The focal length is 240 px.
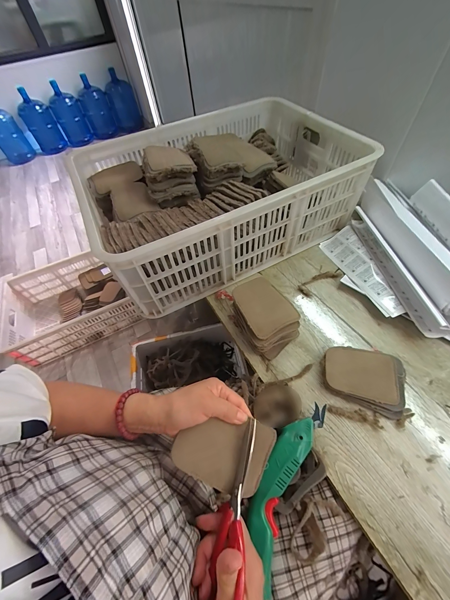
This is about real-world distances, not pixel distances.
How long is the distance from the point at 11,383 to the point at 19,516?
0.148m

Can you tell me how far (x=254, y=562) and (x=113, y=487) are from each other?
0.166 meters

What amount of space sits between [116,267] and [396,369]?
503 mm

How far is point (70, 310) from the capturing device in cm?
125.7

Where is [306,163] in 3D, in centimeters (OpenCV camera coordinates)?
(24.8, -41.5, 72.3)

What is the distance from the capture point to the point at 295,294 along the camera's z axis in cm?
54.7

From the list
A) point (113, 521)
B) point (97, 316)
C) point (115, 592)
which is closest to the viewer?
point (115, 592)

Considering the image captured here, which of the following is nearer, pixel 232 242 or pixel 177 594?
pixel 177 594

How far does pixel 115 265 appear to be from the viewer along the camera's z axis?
0.381m

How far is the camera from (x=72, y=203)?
2208 millimetres

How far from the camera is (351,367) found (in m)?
0.417

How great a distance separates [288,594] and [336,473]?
0.154m

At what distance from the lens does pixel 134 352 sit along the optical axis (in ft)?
2.966

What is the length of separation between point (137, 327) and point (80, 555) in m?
1.075

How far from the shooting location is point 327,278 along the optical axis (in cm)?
56.0

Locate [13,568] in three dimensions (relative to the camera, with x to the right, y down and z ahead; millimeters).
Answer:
(-130, 166, 146)

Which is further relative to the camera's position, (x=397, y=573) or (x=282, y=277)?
(x=282, y=277)

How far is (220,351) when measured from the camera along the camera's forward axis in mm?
1025

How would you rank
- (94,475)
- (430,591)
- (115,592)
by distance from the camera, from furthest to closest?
(430,591), (94,475), (115,592)

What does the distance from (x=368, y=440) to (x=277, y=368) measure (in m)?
0.174

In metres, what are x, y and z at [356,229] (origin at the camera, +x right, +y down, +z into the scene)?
(0.356, -0.191, 0.640)

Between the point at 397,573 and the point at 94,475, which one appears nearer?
the point at 94,475

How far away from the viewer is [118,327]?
116.3 cm
